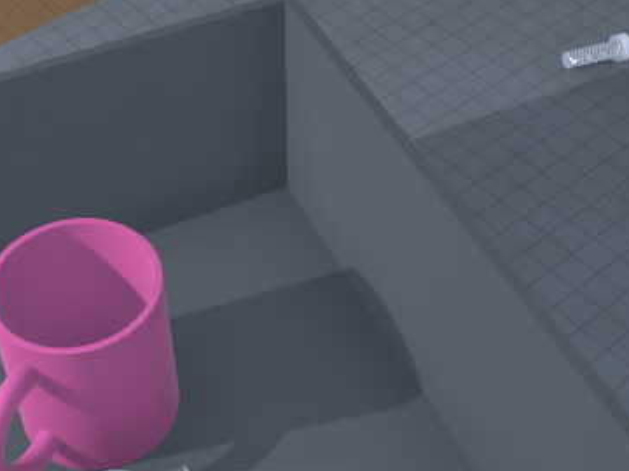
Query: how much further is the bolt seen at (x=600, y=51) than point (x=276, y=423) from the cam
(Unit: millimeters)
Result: 164mm
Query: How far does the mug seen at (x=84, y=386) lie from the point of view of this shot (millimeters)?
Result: 423mm
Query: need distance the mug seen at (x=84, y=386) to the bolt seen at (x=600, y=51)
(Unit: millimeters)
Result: 375mm
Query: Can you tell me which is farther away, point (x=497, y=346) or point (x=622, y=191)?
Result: point (x=622, y=191)
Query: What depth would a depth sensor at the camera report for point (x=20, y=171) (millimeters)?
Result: 496mm
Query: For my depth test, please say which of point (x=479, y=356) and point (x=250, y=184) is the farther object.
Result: point (x=250, y=184)
